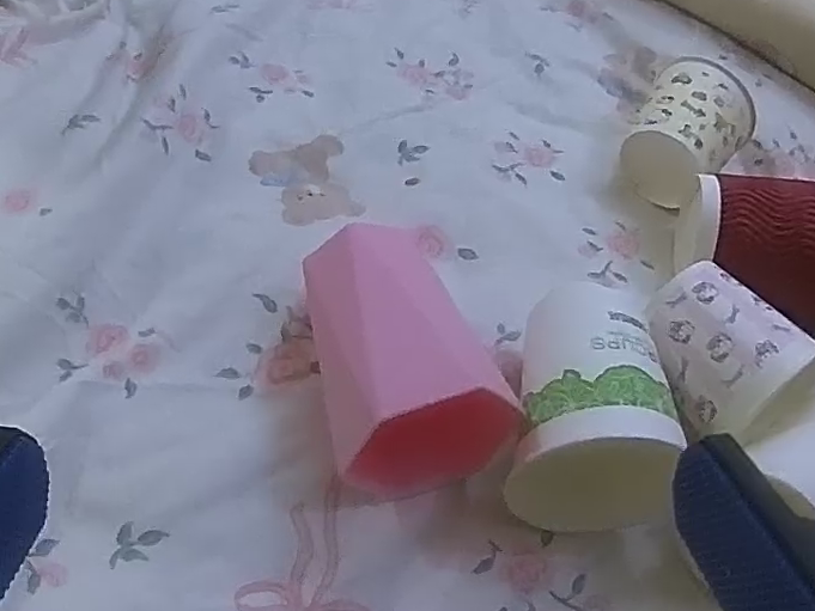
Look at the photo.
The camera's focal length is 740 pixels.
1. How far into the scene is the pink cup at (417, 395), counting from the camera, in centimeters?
24cm.
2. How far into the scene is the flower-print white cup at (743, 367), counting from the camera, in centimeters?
26cm.
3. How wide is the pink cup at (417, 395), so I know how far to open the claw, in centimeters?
6cm.
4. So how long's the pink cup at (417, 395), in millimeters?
106mm.
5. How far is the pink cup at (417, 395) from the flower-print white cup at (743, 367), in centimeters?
13cm.
